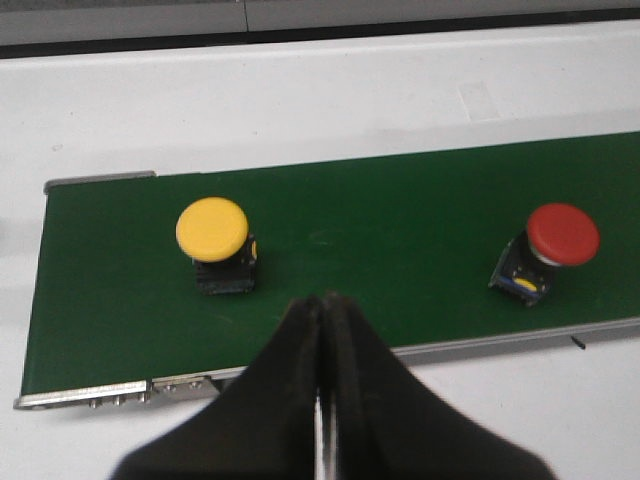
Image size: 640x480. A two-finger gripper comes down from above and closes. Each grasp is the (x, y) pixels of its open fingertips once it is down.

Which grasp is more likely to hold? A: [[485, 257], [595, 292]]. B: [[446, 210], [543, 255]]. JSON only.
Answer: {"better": "A", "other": "finger_hits_object"}

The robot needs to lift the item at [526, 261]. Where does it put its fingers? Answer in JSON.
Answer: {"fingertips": [[501, 221], [581, 292]]}

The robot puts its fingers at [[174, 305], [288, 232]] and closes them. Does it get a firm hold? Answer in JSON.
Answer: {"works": true}

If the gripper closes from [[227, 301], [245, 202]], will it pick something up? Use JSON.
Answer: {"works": true}

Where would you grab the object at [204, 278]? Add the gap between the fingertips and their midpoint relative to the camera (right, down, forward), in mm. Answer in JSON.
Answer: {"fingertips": [[170, 251], [272, 250]], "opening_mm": 64, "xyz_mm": [-63, 21, 311]}

